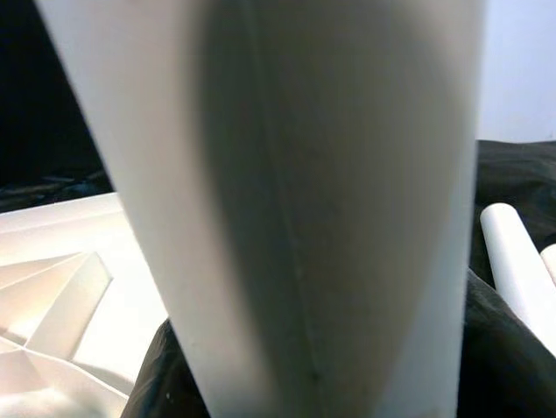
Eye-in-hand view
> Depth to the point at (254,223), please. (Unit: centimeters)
5.0 cm
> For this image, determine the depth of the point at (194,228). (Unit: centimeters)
5.4 cm
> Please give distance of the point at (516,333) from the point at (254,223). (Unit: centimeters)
5.2 cm
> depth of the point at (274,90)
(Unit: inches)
1.8 in
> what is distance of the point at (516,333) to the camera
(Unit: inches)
2.5 in
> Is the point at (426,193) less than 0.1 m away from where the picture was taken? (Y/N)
Y
